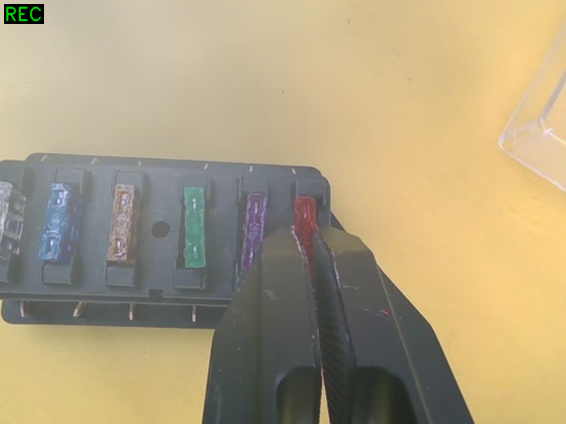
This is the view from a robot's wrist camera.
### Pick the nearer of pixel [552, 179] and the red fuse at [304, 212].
red fuse at [304, 212]

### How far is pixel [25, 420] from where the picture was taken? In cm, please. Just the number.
12.2

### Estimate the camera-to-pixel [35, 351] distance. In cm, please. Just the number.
12.6

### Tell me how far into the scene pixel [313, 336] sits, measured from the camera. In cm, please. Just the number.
6.2

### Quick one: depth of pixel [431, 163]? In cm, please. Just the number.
15.1

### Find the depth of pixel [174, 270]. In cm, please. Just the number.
11.1

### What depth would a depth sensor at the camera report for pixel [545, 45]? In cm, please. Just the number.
16.3

